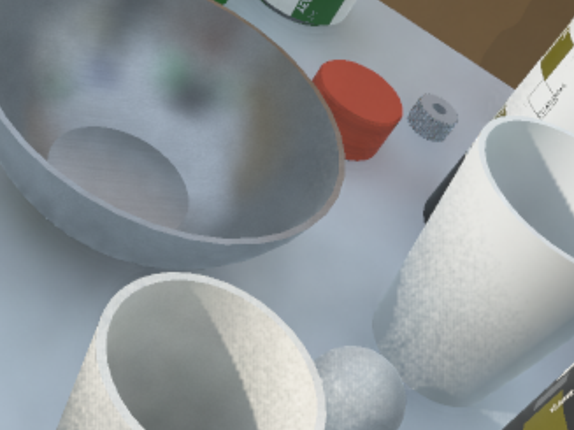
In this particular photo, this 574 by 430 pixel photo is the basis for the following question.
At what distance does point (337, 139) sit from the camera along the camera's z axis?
0.512m

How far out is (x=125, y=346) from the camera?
0.352 meters

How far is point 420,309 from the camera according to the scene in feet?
1.625

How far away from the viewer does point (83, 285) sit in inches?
18.25

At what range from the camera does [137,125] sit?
54.3 centimetres

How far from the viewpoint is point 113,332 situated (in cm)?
33.7

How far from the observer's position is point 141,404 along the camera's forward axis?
378 millimetres
